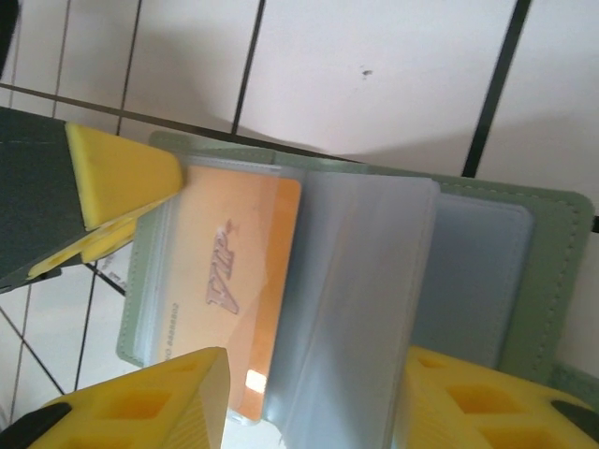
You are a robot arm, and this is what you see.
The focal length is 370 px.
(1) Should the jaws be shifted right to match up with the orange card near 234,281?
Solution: no
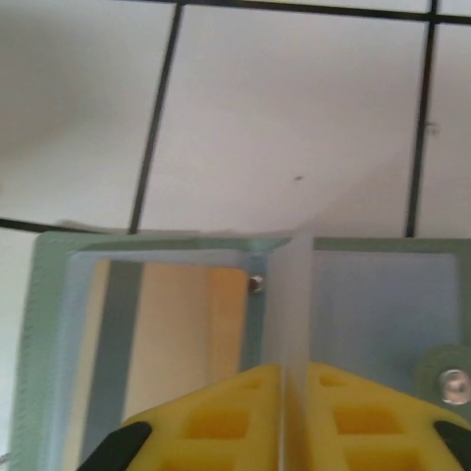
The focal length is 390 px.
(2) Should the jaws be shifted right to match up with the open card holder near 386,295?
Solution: yes
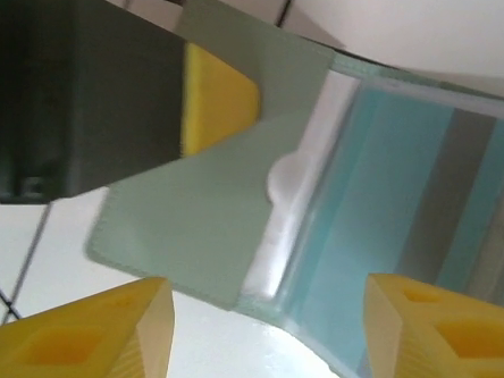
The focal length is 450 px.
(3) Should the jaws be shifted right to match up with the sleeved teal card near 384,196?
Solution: yes
